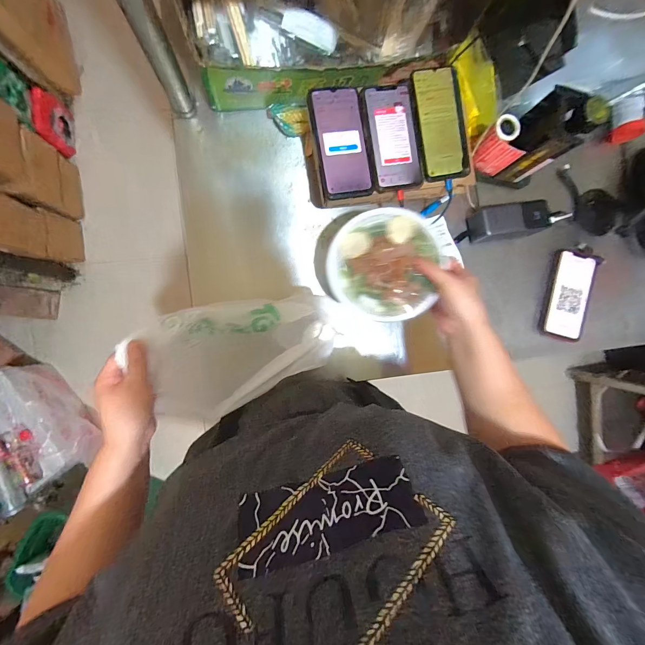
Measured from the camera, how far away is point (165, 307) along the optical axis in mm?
1126

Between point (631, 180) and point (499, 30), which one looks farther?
point (631, 180)

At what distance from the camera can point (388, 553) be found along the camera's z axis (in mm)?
188

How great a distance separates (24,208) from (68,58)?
25.67 inches

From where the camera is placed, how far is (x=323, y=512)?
0.718 feet

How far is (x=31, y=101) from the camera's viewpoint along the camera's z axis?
1.038 meters

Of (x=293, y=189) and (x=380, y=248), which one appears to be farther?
(x=293, y=189)

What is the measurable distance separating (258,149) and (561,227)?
2.033 ft

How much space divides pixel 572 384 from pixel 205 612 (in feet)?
5.669

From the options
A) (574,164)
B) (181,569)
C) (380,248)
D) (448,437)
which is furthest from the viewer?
(574,164)

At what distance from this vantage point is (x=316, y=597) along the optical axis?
0.178 meters

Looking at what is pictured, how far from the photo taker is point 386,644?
15.5cm

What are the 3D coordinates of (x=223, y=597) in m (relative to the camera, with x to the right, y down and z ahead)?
(-0.058, 0.160, 0.185)

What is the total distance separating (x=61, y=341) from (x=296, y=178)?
1.220 meters

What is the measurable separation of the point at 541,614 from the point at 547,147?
0.594 m

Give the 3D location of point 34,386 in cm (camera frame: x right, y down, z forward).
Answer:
(-96.4, 21.5, 106.4)

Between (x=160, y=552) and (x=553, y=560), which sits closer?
(x=553, y=560)

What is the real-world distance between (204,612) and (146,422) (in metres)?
0.258

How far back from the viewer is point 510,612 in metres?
0.159

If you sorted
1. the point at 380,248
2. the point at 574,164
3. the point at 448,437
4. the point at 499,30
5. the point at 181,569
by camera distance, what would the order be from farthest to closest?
the point at 574,164 → the point at 499,30 → the point at 380,248 → the point at 448,437 → the point at 181,569

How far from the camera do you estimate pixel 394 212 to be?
46.4 centimetres

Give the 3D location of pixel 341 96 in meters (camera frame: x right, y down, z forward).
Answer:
(0.028, -0.338, 0.474)

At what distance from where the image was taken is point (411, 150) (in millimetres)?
490
